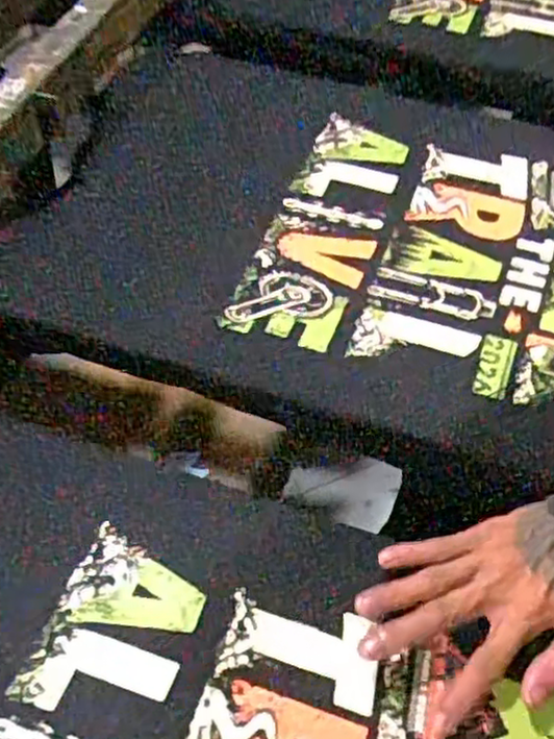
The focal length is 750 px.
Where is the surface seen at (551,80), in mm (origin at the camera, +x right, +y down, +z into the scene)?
(307, -320, 843)

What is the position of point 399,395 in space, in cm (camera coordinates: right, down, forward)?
(9.9, 2.2, 59.9)

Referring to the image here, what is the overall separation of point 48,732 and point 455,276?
466mm

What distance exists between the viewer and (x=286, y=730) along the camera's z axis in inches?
17.55

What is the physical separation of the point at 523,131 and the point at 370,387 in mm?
414

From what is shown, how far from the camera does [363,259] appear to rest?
667mm

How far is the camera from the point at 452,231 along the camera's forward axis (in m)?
0.684

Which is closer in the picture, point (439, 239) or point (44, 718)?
point (44, 718)

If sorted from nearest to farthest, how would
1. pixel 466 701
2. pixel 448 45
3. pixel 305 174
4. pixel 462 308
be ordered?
pixel 466 701 → pixel 462 308 → pixel 305 174 → pixel 448 45

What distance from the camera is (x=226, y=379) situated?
60.7cm

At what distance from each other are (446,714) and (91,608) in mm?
237

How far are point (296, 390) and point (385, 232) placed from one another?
0.589 feet

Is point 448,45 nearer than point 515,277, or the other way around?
point 515,277

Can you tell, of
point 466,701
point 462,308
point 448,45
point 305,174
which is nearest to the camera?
point 466,701

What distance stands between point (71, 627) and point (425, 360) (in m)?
0.330

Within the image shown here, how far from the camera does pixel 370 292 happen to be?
0.645 metres

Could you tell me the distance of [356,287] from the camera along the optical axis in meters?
0.649

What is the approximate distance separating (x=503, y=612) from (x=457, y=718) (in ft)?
0.229

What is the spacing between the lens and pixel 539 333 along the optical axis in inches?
24.06

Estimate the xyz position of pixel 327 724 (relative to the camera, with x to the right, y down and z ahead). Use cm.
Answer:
(3.1, 21.7, 44.6)

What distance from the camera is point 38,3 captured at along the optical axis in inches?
37.00

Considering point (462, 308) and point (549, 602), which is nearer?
point (549, 602)

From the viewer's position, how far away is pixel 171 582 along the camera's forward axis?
50.0 centimetres
